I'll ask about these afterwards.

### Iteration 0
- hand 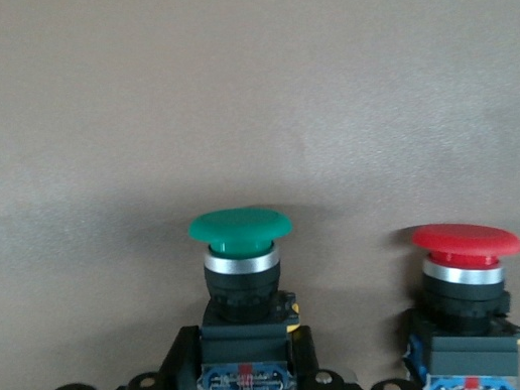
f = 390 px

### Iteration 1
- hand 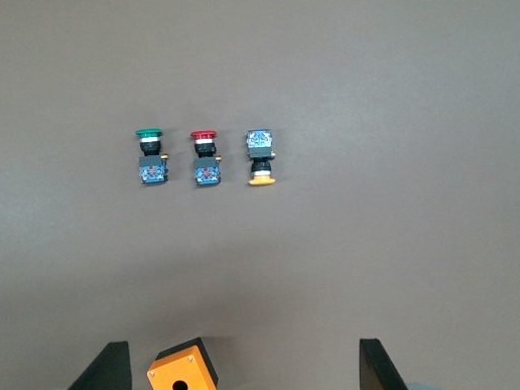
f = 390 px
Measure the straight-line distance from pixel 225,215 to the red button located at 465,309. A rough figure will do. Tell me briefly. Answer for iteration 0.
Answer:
The straight-line distance between pixel 225,215 and the red button located at 465,309 is 4 inches.
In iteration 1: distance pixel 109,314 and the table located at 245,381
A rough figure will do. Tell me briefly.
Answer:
Between pixel 109,314 and the table located at 245,381, the distance is 9 inches.
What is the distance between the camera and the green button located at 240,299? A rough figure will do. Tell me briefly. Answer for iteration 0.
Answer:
The green button located at 240,299 is at a depth of 6 inches.
